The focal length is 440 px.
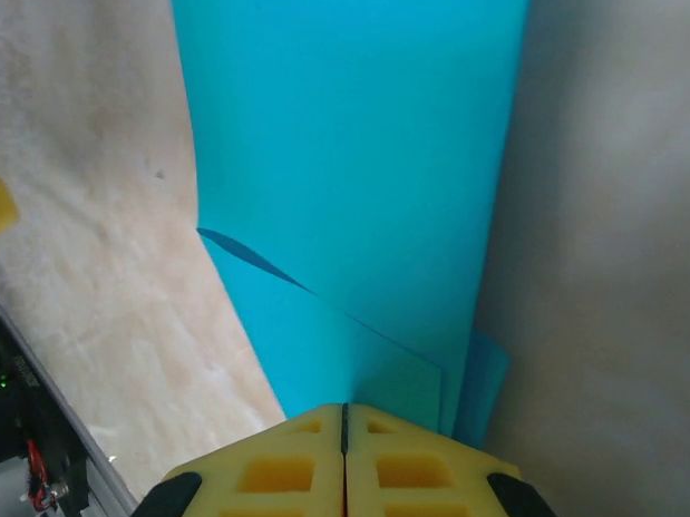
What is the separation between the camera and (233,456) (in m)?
0.068

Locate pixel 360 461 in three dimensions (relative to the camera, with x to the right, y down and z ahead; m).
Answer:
(0.002, 0.031, 0.066)

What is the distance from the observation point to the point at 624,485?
0.069 meters

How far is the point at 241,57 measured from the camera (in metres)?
0.109

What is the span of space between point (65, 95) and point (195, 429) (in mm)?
156

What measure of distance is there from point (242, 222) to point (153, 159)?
5.3cm

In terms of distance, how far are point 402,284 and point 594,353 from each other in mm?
36

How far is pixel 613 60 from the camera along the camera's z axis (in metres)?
0.061

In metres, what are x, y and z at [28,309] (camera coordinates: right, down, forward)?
(-0.224, 0.036, 0.307)

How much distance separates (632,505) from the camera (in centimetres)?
6.9

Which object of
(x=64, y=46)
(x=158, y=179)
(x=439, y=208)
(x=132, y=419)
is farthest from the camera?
(x=132, y=419)

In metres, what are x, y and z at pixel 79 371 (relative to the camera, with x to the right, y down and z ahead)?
(-0.154, 0.066, 0.252)

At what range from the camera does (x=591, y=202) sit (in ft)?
0.216

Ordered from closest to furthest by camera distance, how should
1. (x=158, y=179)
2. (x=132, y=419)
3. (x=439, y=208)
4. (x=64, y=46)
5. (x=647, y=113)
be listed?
1. (x=647, y=113)
2. (x=439, y=208)
3. (x=158, y=179)
4. (x=64, y=46)
5. (x=132, y=419)

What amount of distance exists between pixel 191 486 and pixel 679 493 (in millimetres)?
71

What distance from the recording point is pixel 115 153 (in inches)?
6.69

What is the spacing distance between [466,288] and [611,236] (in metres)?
0.025

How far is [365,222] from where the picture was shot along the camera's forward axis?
9.4cm

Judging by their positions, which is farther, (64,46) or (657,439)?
(64,46)

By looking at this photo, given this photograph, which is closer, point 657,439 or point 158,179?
point 657,439

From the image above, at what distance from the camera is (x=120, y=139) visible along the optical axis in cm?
16.5

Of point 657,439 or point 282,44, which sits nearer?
point 657,439

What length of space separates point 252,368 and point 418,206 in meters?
0.078
